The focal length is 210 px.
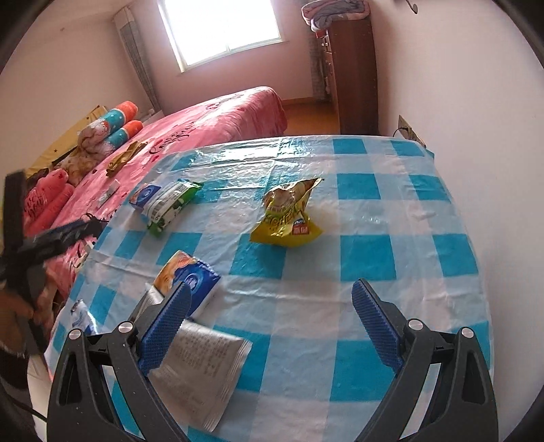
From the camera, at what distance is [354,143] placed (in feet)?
1.095

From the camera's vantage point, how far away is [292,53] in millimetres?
1797

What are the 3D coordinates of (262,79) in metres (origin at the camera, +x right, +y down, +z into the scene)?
(-0.137, -1.774, 2.094)

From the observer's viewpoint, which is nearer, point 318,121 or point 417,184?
point 417,184

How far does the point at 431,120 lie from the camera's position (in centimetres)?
53.3

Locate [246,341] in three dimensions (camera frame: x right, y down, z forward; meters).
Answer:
(-0.022, 0.092, 0.147)

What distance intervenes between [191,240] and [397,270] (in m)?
0.243

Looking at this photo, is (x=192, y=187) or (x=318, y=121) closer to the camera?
(x=192, y=187)

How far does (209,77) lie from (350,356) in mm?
2961

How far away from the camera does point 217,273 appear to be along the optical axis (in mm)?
216

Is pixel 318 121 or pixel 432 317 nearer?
pixel 432 317

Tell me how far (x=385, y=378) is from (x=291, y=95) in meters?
2.708

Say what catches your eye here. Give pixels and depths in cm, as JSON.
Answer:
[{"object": "checked tabletop", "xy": [390, 251], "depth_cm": 19.0}, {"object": "green-and-white packet", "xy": [169, 203], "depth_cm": 28.5}, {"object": "yellow snack bag", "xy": [289, 217], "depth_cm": 21.0}, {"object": "pink bed", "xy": [217, 115], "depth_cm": 97.5}, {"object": "grey pouch", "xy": [201, 370], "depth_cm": 13.2}]

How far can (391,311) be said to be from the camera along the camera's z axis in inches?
2.98

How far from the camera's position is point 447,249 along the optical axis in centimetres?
17.1

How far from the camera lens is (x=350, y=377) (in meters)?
0.125

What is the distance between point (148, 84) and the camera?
2070 millimetres

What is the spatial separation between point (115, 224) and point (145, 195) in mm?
94
